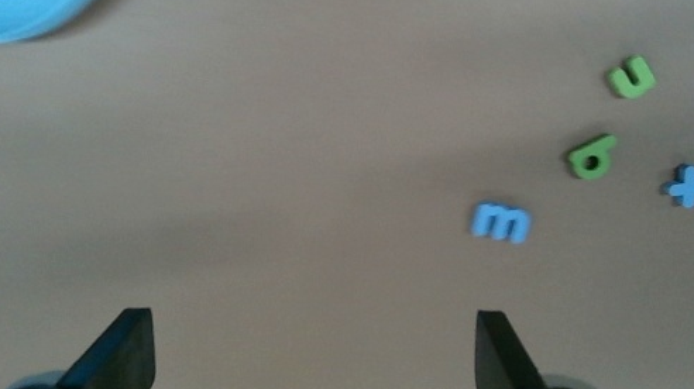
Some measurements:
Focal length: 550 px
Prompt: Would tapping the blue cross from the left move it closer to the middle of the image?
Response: no

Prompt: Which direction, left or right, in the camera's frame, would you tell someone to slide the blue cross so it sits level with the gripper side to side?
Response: left

